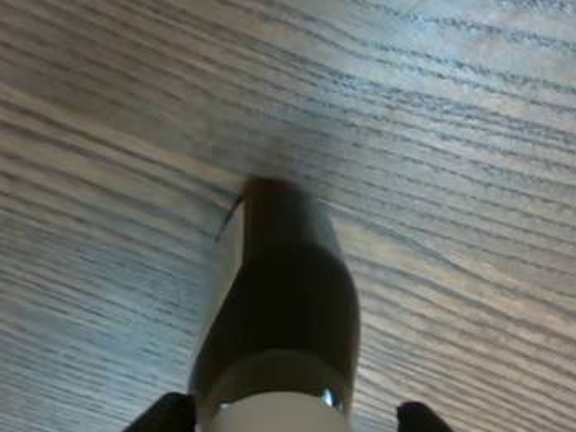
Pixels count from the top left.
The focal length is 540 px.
> Determine the distance from the spot at (403,15) to the spot at (424,138).
[A] 37 millimeters
[B] 60 millimeters
[C] 98 millimeters
[D] 22 millimeters
A
> Which of the spot at (184,15) and the spot at (545,371) is at the greater distance from the camera?
[A] the spot at (545,371)
[B] the spot at (184,15)
A
> How much distance lies between the spot at (545,371) and the spot at (356,245), point to point?
[A] 41 millimeters
[B] 89 millimeters
[C] 190 millimeters
[D] 409 millimeters
B
> How far away does the spot at (403,15) sit from the point where this was shot?
[A] 99 millimeters
[B] 156 millimeters
[C] 62 millimeters
[D] 246 millimeters
B
> the camera and the spot at (515,85) more than 360 millimeters apart?
[A] Yes
[B] No
B
> quick q: the spot at (424,138) under 380 millimeters from the cam?
[A] Yes
[B] No
A
> I'm wondering how far the spot at (515,85) is from the spot at (184,15).
[A] 64 millimeters
[B] 41 millimeters
[C] 26 millimeters
[D] 100 millimeters
D
